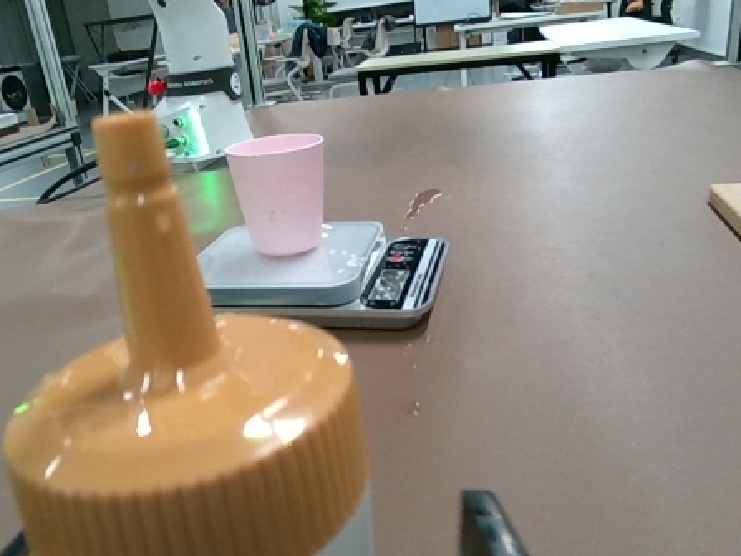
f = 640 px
gripper line to the bottle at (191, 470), vertical (wrist cam): 4 cm up
side offset from the jaws to the scale at (363, 279): 4 cm right
the cup lateral side vs the fingertips: left
end effector approach distance the cup: 32 cm
fingers to the scale at (363, 279) forward along the approach axis: 31 cm
up/down move to align with the cup (tool frame): 9 cm up
